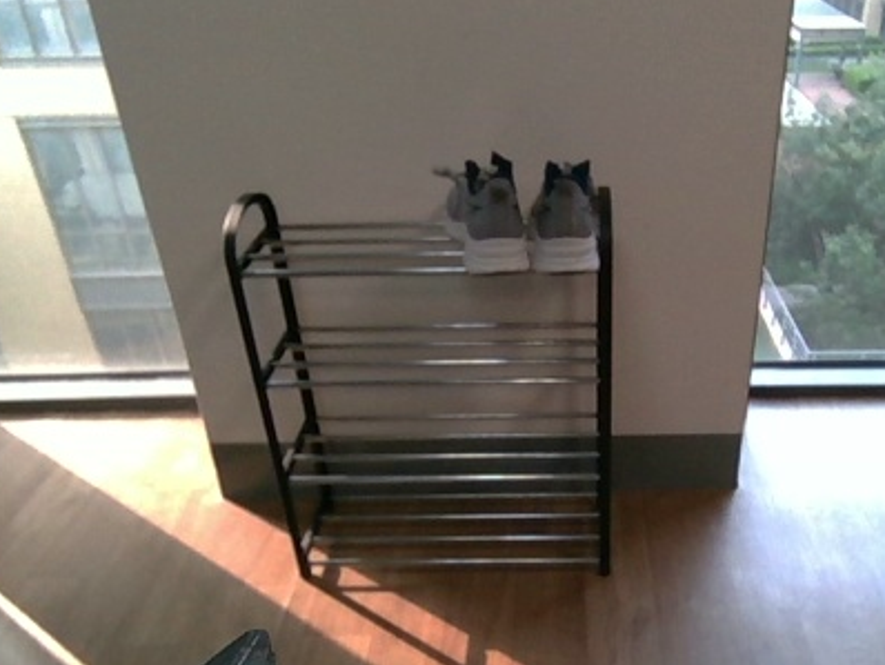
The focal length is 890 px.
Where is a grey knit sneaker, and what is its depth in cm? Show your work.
Pixel: (563, 214)
Edge pixels: (532, 219), (594, 215)
Size in the image = √((594 - 532)² + (219 - 215)²) = 62 px
True size ≈ 7.2 cm
Depth = focal length · true size / size in the image = 890 · 7.2 / 62 = 103.4 cm
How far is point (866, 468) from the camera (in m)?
1.559
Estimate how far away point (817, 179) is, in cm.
161.9
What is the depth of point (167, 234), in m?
1.212
